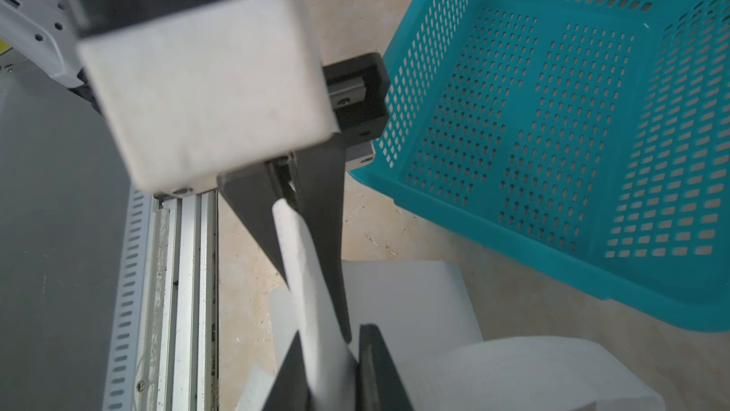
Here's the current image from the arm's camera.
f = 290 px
Sideways move to line up with the teal basket at [565, 140], please. Give it in cm.
=> From here, 23.9 cm right.
How much further along its pointing direction must the tool tip go to reach the level of the teal basket at [565, 140] (cm)?
=> Around 22.0 cm forward.
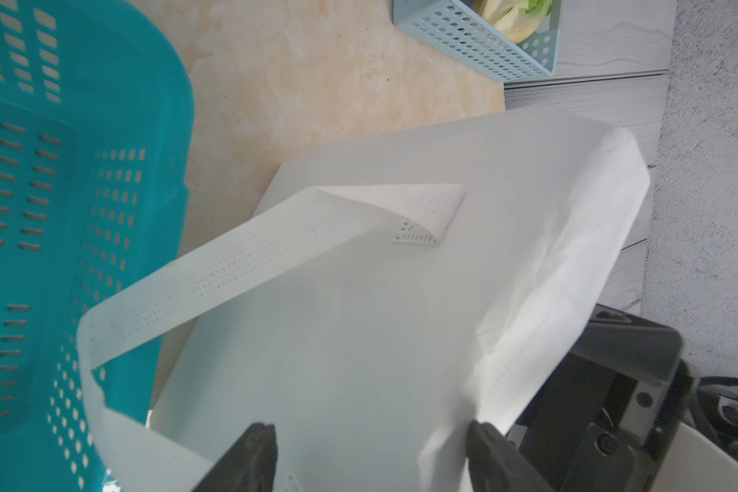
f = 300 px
Sideways move to line up with the teal basket at [54, 90], please. Give it in cm.
=> From here, 16.5 cm left.
How much further along its pointing direction must the tool tip go to reach the level of the teal basket at [54, 90] (cm)?
=> Around 12.2 cm forward.
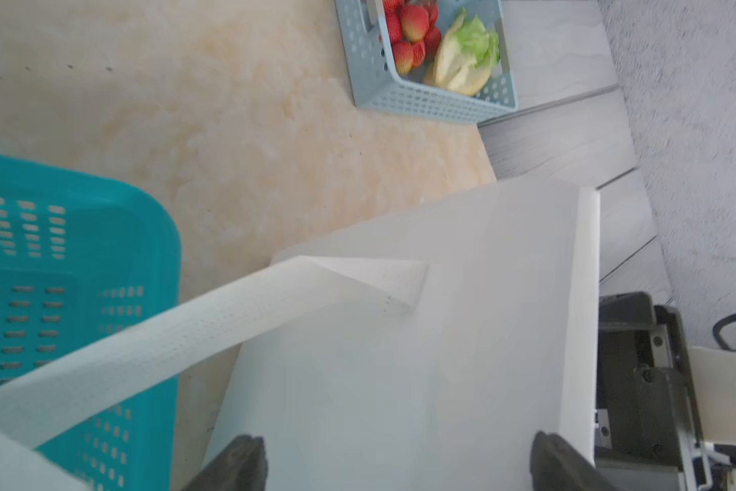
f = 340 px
Sideways move to line up with the light-blue basket at [381, 92], please. Give it in cm.
=> From here, 0.6 cm left.
How much further along its pointing direction must the tool tip go to reach the level of the white handle strap at [43, 411] (cm)?
=> Around 2.2 cm forward.
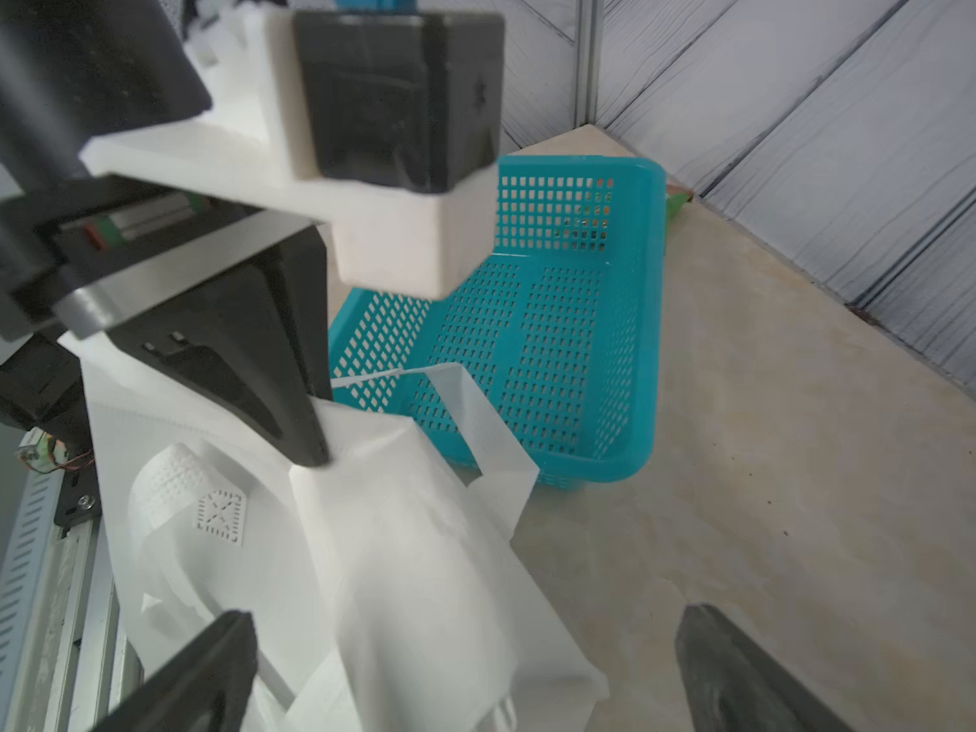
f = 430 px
Sideways move to line up with the teal basket at [549, 324], please. Give it in cm.
=> From here, 9.3 cm right.
How much further along its pointing direction must the tool tip go to reach the level of the teal basket at [549, 324] (cm)?
=> Around 37.6 cm forward.
